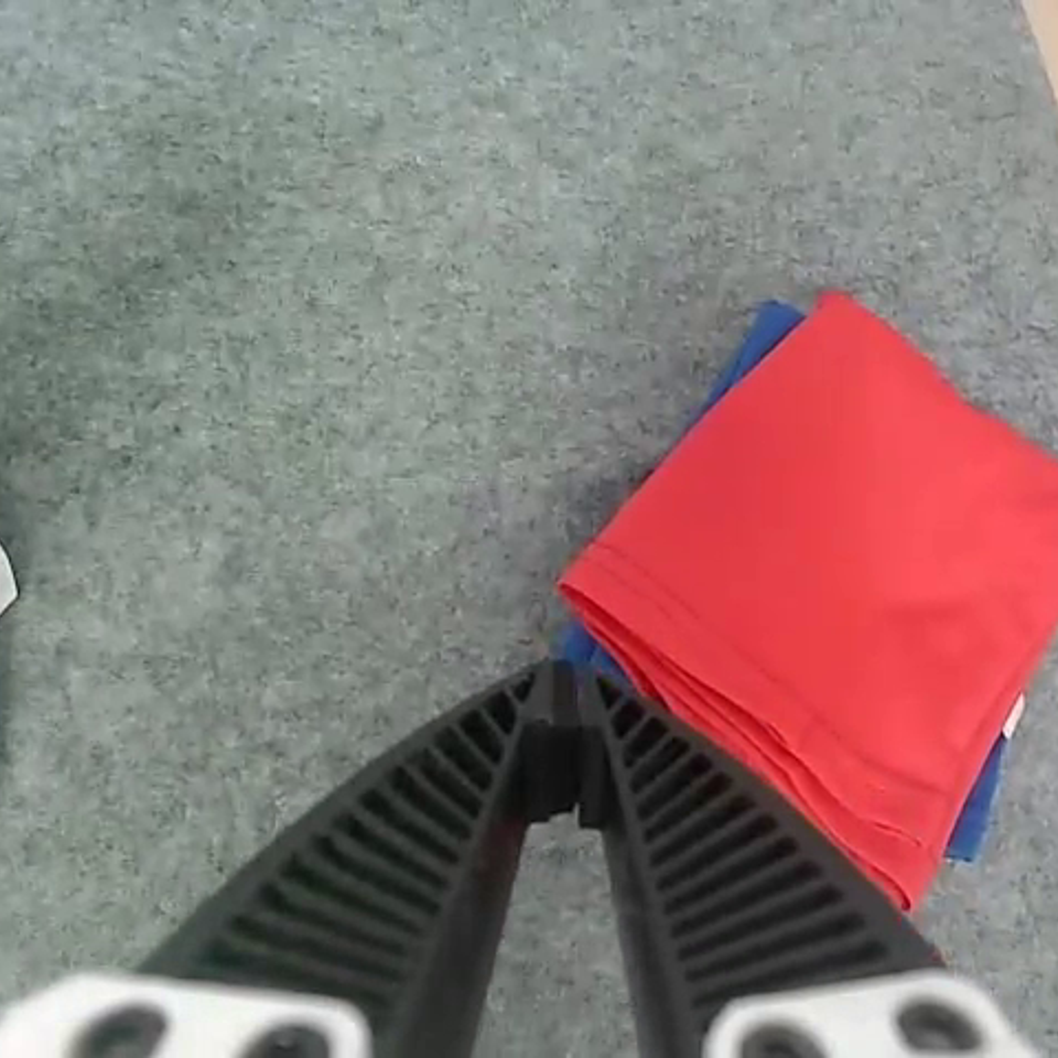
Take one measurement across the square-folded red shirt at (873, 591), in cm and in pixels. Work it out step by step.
True size ≈ 14.3 cm
Endpoints: (685, 437), (1010, 704)
Size in the image = √((1010 - 685)² + (704 - 437)²) = 421 px
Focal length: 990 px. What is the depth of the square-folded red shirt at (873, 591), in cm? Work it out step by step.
Distance from the camera = focal length × true size / size in the image = 990 × 14.3 / 421 = 33.6 cm
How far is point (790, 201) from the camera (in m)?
0.417
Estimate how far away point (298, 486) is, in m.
0.336
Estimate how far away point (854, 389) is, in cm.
35.9
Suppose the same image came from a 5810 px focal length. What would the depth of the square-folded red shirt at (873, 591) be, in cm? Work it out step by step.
Distance from the camera = focal length × true size / size in the image = 5810 × 14.3 / 421 = 197.3 cm
